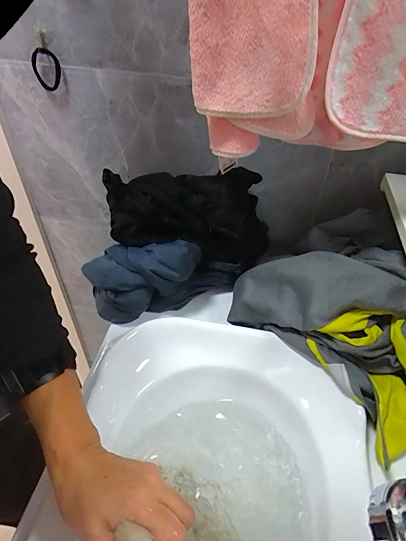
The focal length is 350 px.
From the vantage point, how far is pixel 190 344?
52.0 centimetres

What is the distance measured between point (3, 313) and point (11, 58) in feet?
1.339

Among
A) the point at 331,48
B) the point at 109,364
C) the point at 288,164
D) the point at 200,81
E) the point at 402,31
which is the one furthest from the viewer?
the point at 288,164

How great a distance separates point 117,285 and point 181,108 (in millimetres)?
285

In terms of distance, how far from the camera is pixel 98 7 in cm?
45.8

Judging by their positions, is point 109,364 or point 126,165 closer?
point 109,364

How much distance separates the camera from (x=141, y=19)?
0.459 metres

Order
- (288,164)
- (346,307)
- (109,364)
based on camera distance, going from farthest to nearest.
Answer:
(288,164) > (109,364) > (346,307)

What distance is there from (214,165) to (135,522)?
489mm

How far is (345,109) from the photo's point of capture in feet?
1.072

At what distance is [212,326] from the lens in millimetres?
523

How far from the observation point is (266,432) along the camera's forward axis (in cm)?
51.8

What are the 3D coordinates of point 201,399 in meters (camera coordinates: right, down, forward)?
(-0.003, 0.197, 0.532)

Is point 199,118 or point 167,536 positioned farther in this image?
point 199,118

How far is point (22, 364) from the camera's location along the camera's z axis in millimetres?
337

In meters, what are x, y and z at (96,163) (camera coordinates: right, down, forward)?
(-0.190, -0.190, 0.622)

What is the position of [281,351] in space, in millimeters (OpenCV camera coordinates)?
(114, 118, 507)

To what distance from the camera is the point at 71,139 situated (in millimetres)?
598

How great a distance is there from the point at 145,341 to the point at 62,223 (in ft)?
1.229

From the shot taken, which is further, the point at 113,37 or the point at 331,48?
the point at 113,37

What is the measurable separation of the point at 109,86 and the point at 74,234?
0.334m

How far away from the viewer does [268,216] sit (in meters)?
0.663

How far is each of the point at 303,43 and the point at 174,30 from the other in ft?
0.798
